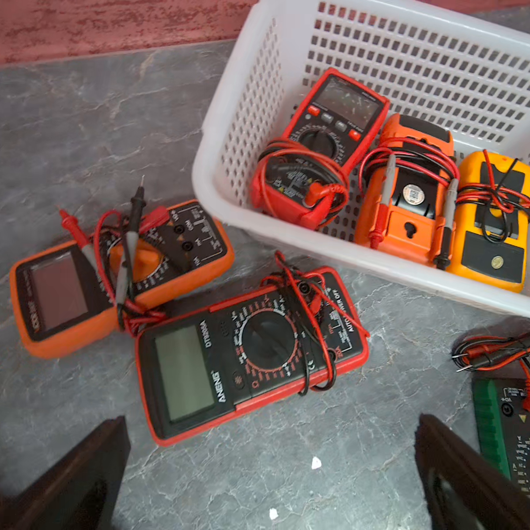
In image terms, the vertical direction the yellow multimeter at [494, 210] must move to reach the basket at [526, 98] is up.
Vertical direction in the photo, the leads-draped red multimeter at [220, 361] to the basket at [526, 98]: up.
To line the leads-draped red multimeter at [220, 361] up with the gripper, the robot's other arm would have to move it in this image to the right.
From the camera's view, relative to the yellow multimeter at [494, 210], the leads-draped red multimeter at [220, 361] is on the left.
On the horizontal axis of the image, the basket at [526, 98] is positioned relative to the gripper on the right.
Horizontally, the gripper falls on this side of the orange multimeter at [64, 310] in the photo: right
In this shot, the vertical image direction of the basket at [526, 98] with respect to the orange multimeter at [64, 310] is up.
